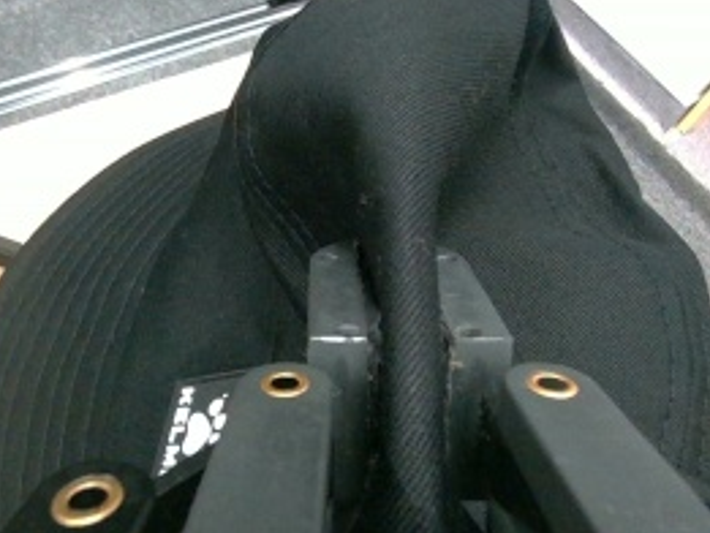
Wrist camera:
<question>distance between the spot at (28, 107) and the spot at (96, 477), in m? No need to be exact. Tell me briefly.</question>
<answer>About 1.4 m apart.</answer>
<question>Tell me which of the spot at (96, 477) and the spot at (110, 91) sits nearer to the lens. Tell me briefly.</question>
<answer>The spot at (96, 477).</answer>
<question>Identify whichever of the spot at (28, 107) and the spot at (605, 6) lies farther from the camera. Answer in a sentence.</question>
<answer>The spot at (605, 6) is further away.</answer>
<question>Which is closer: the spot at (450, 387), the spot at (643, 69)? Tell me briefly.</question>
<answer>The spot at (450, 387), I think.</answer>
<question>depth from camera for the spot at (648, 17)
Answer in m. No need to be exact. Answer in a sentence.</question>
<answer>The camera is 1.4 m from the spot at (648, 17).</answer>
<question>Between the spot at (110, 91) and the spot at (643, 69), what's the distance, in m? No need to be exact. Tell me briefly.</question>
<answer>~1.3 m</answer>
